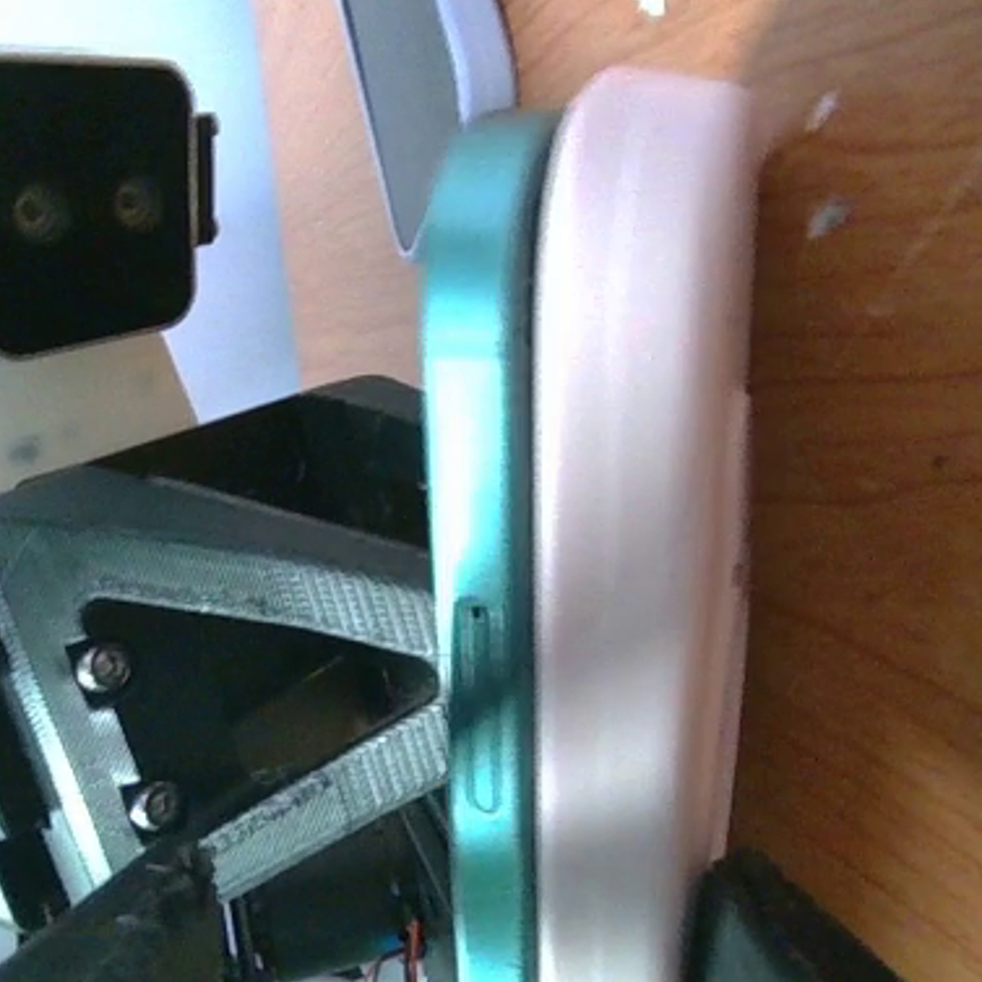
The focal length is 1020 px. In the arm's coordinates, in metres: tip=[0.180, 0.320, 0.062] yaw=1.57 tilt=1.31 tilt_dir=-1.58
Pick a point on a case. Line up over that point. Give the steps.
Case: pixel (631, 592)
Going straight down, the gripper lands at: (955, 777)
Gap right in the image: about 0.011 m, ignoring height (the point only appears left of the landing spot because of the viewpoint)
Gap up in the image: about 0.036 m
Image right, in the arm's axes = (cos(yaw), sin(yaw)) = (cos(1.57), sin(1.57)) = (0.001, 1.000)
Image up, in the arm's axes = (-sin(yaw), cos(yaw)) = (-1.000, 0.001)
Move = gap right * image right + gap up * image up = 0.011 * (0.001, 1.000) + 0.036 * (-1.000, 0.001) = (-0.036, 0.011) m
Goal = tip + move = (0.180, 0.320) + (-0.036, 0.011) = (0.144, 0.331) m
Length of the move = sqrt((-0.036)^2 + 0.011^2) = 0.038 m
Lined up before the move (within 0.02 m)? 0.038 >= 0.02, so no
